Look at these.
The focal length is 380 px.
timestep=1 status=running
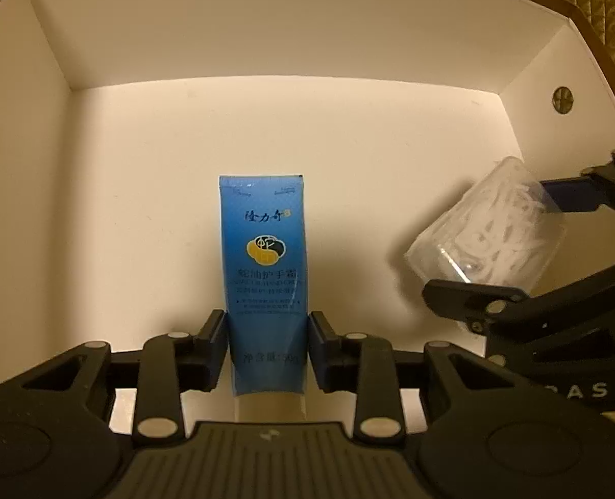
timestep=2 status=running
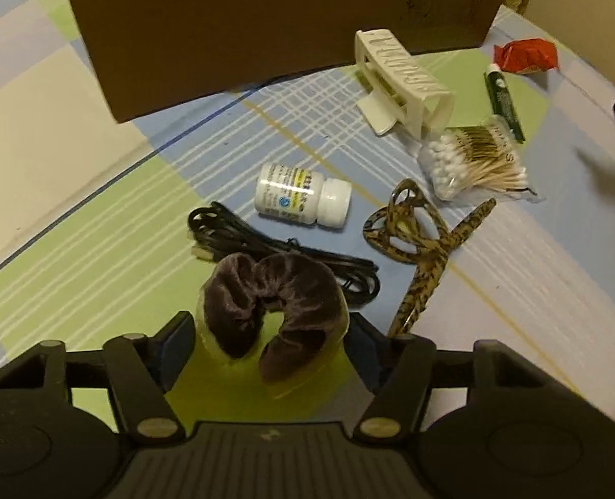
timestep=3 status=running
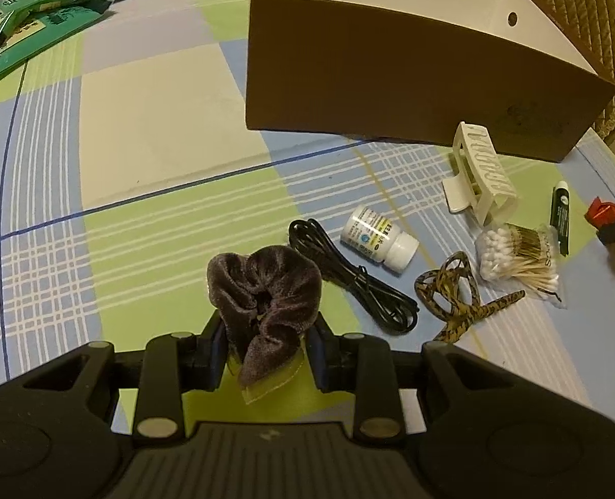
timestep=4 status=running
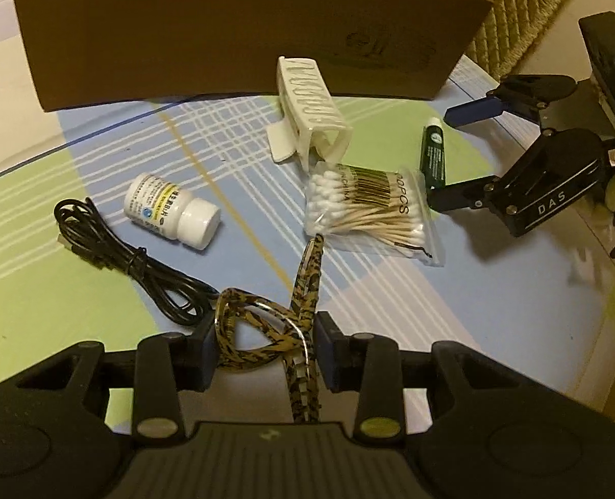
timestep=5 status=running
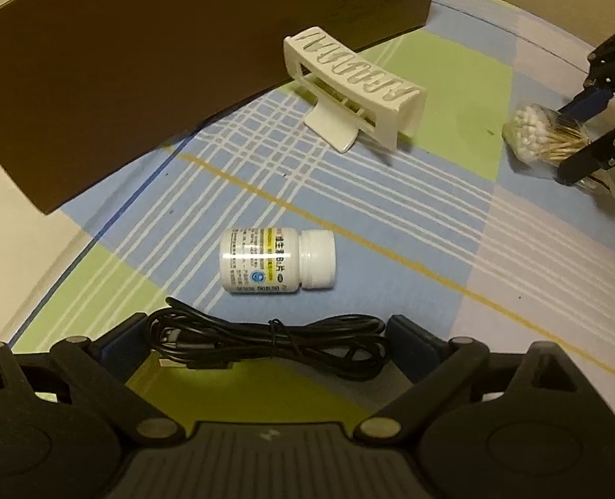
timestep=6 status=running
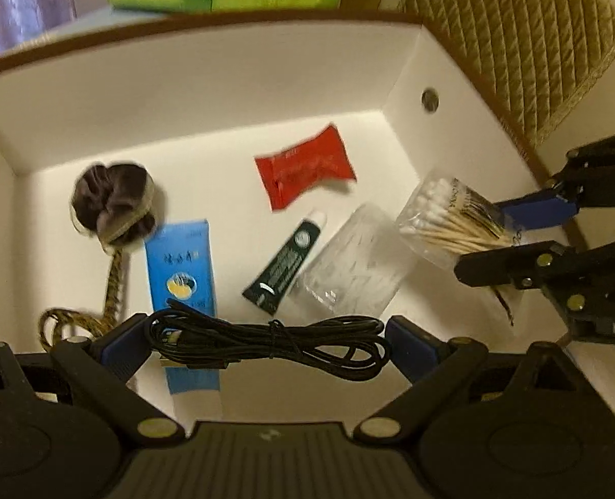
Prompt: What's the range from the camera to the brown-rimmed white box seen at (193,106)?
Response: I'd estimate 25.3 cm.

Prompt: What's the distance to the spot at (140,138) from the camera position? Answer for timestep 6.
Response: Depth: 26.0 cm.

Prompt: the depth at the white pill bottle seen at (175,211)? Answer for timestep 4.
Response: 17.5 cm from the camera.

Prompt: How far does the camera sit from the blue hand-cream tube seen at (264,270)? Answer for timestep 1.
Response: The blue hand-cream tube seen at (264,270) sits about 13.5 cm away.

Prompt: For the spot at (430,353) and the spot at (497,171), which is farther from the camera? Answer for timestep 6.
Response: It's the spot at (497,171).

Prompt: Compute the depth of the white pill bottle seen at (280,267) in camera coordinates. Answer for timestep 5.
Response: Looks like 14.8 cm.

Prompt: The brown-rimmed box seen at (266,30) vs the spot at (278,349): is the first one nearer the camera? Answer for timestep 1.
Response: no

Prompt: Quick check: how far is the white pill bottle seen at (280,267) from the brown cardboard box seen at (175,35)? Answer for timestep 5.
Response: Roughly 11.8 cm in a straight line.

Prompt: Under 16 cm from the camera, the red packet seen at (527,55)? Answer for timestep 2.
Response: no

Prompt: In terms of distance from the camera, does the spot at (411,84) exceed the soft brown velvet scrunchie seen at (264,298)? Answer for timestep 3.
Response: yes

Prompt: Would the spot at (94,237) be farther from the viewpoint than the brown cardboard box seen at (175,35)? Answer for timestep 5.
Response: yes

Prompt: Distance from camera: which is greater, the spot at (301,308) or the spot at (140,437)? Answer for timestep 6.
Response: The spot at (301,308) is farther.

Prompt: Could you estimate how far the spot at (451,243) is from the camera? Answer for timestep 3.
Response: 26.5 cm or so.

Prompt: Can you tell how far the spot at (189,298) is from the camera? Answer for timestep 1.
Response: Approximately 18.5 cm.

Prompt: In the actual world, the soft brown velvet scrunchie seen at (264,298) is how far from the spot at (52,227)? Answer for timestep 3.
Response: Best guess: 18.0 cm.

